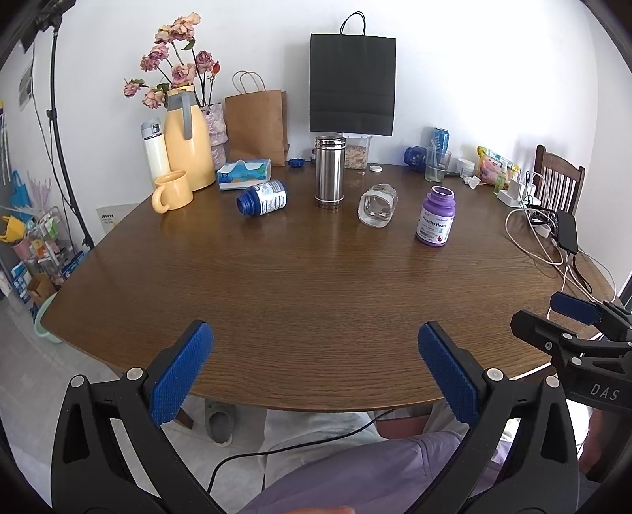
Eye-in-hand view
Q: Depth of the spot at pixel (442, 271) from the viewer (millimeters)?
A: 359
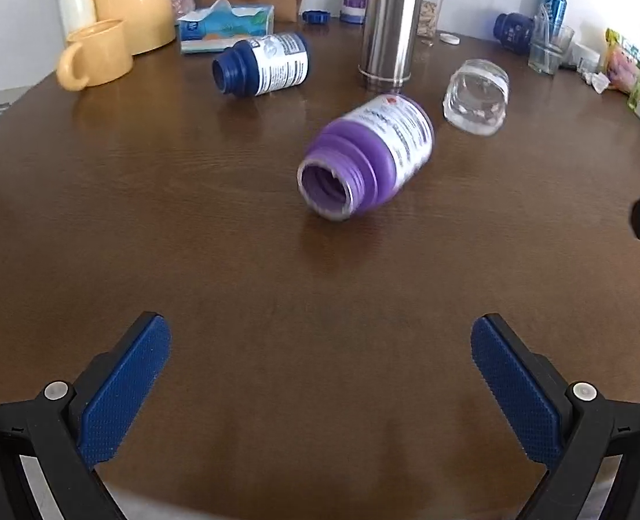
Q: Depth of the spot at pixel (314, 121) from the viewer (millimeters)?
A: 325
